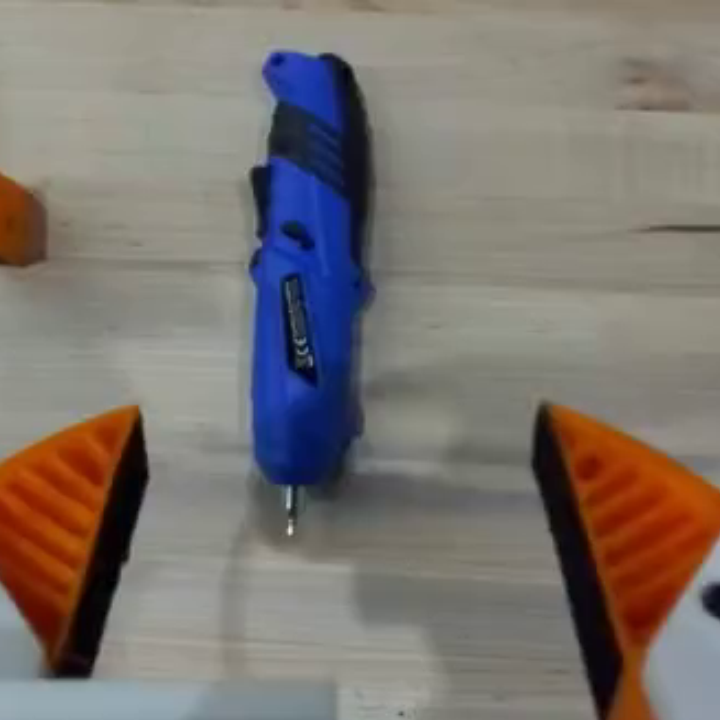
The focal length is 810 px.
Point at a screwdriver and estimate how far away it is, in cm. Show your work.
Position in the image: (311, 186)
Endpoints: (310, 56), (310, 485)
Span in the image = 485 - 56 = 429 px
Actual span ~ 19.8 cm
Distance from the camera = focal length * actual span / span in the image = 810 * 19.8 / 429 = 37.4 cm
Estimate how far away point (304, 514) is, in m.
0.40
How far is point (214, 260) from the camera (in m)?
0.41
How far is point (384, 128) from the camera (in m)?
0.41
